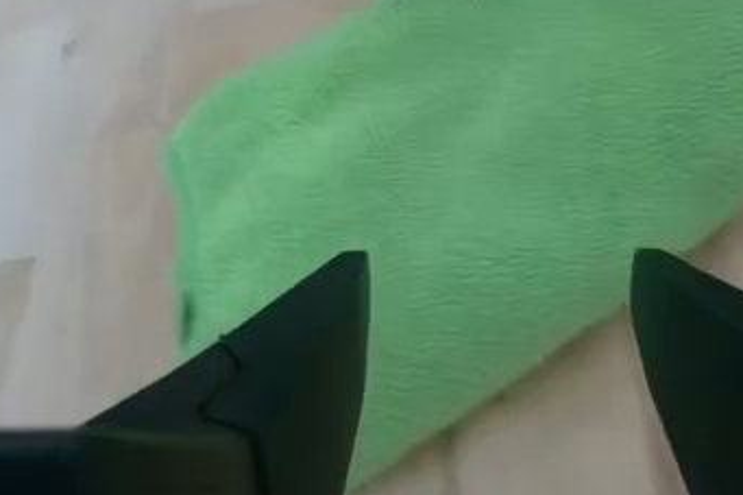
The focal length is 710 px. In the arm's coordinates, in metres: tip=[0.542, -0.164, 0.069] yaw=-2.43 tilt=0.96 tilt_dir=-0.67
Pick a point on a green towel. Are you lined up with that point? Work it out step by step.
Green towel: pixel (532, 121)
Spot straight below the gripper: (557, 399)
Offset right in the picture ≈ 0.003 m
Offset up in the picture ≈ 0.053 m
Picture right, in the arm's axes = (cos(yaw), sin(yaw)) = (cos(-2.43), sin(-2.43)) = (-0.757, -0.653)
Picture up, in the arm's axes = (-sin(yaw), cos(yaw)) = (0.653, -0.757)
Move = offset right * picture right + offset up * picture up = 0.003 * (-0.757, -0.653) + 0.053 * (0.653, -0.757) = (0.032, -0.042) m
New position = tip + move = (0.542, -0.164) + (0.032, -0.042) = (0.574, -0.206) m
Distance to move = sqrt(0.032^2 + (-0.042)^2) = 0.053 m
Lined up (within 0.02 m)? 0.053 >= 0.02, so no
